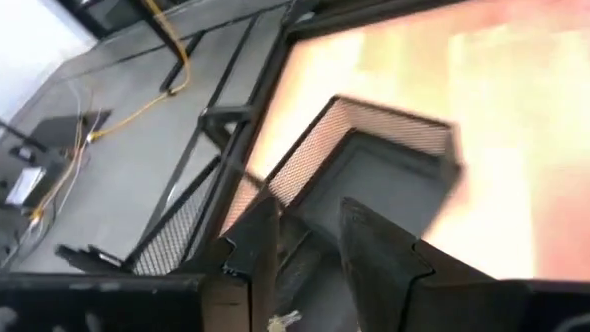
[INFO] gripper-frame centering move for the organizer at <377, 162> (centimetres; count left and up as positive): (-6.9, -4.1)
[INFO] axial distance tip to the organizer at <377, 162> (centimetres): 15.2
